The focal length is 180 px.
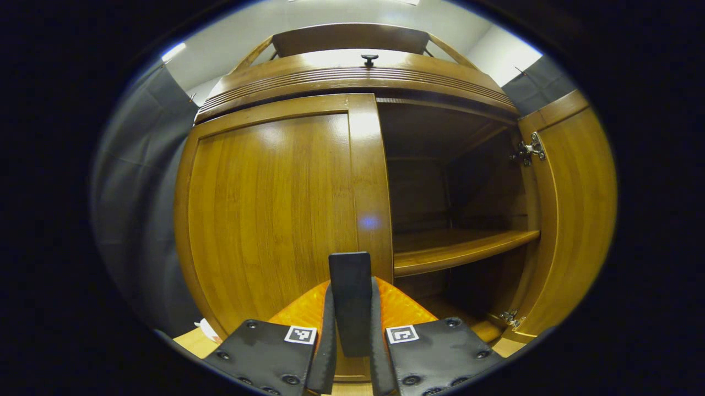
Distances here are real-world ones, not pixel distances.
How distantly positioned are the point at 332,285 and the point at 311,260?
4.7 centimetres

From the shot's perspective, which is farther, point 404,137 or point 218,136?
point 404,137

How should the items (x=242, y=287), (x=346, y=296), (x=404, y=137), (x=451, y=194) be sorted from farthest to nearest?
(x=451, y=194) → (x=404, y=137) → (x=242, y=287) → (x=346, y=296)

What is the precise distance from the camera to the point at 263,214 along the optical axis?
0.159 meters

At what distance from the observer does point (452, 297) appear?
1.392 ft

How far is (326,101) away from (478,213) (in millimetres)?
431

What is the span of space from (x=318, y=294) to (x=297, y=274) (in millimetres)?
50

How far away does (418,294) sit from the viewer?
48.8 centimetres

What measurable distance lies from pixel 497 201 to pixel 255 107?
1.548ft

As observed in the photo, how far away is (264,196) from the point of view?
0.529 ft

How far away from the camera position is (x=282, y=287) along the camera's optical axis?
151 mm

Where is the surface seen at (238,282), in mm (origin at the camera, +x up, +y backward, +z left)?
(-106, -149, 128)

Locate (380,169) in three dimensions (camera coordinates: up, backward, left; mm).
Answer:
(35, -166, -29)

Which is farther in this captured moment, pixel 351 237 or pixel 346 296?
pixel 351 237

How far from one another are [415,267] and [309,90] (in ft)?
0.875

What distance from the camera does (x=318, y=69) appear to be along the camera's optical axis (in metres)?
0.181

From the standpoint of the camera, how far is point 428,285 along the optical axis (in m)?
0.492

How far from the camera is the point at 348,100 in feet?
0.567

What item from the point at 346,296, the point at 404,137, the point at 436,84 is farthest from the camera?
the point at 404,137

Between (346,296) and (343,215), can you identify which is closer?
(346,296)

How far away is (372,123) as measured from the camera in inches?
6.75

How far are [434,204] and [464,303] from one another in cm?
37.9

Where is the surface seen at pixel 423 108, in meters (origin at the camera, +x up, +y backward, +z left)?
(0.142, -0.194, -0.097)
